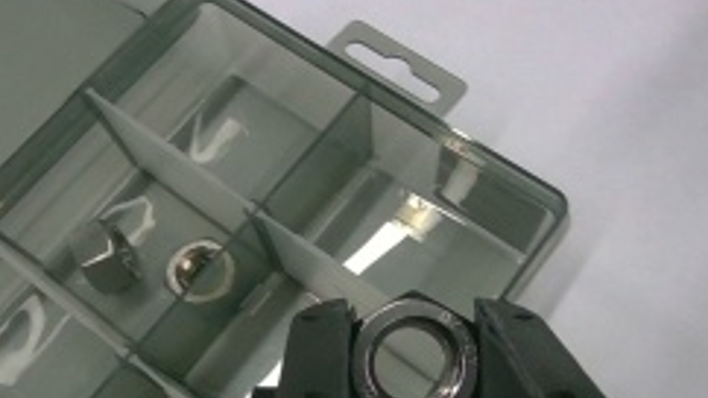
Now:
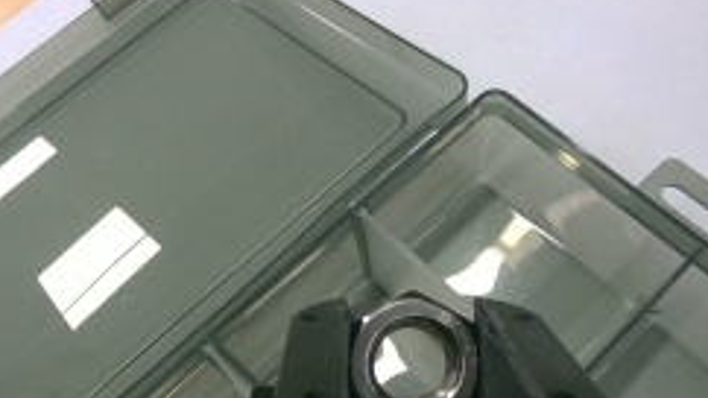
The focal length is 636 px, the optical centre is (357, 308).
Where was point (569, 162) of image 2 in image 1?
[266, 26]
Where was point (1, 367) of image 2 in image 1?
out of view
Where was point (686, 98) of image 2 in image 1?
out of view
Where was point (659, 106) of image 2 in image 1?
out of view
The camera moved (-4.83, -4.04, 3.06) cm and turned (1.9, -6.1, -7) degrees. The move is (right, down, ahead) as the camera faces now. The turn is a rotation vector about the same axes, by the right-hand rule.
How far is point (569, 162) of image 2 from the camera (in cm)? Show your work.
Match in image 1: (266, 26)
Lens distortion: small
With the camera's turn undone = (266, 26) rotated by (-1.9, 6.1, 7) degrees = (368, 48)
Disparity in x = 368 - 569 = -201 px
Pixels from centre = 368 - 357 = 11 px
Depth = (focal length · move right - pixels from centre · move ahead) / disparity = (636 · (-4.83) - 11 · 3.06) / (-201) = (-3071.88 - 33.66) / (-201) = -3105.54 / (-201) = 15.5 cm
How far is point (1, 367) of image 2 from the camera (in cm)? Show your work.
Match in image 1: out of view, so can't triangulate
Estimated depth ≈ 18.9 cm
